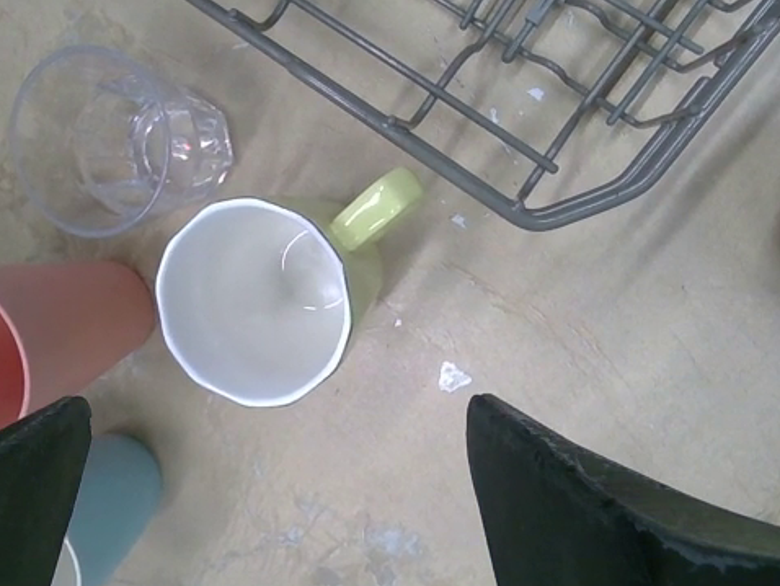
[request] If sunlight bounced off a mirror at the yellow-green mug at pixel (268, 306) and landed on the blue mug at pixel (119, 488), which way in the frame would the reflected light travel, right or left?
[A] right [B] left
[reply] B
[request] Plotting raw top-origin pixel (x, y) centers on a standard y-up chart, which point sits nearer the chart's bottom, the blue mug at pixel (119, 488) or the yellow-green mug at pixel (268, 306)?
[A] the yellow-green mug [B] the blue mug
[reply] A
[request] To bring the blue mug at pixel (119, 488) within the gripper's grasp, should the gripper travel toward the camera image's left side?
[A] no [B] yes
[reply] B
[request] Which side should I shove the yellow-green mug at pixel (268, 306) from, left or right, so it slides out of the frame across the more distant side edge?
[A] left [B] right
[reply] A
